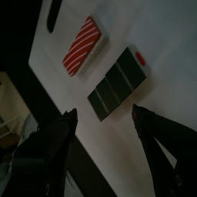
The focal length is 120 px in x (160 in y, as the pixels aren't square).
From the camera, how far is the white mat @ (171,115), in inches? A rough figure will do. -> 7 inches
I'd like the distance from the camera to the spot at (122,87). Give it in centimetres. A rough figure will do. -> 17 centimetres
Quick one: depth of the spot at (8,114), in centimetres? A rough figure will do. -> 235 centimetres
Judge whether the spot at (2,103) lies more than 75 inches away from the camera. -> yes
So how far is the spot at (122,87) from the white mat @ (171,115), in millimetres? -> 83 millimetres
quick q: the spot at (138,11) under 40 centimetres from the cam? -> yes
